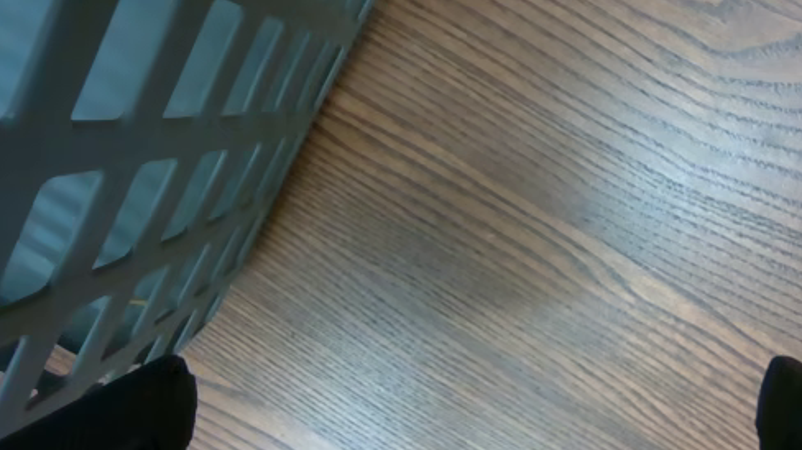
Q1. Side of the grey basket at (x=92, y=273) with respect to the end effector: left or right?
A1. left

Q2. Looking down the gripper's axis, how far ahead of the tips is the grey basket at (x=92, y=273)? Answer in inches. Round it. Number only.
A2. 1

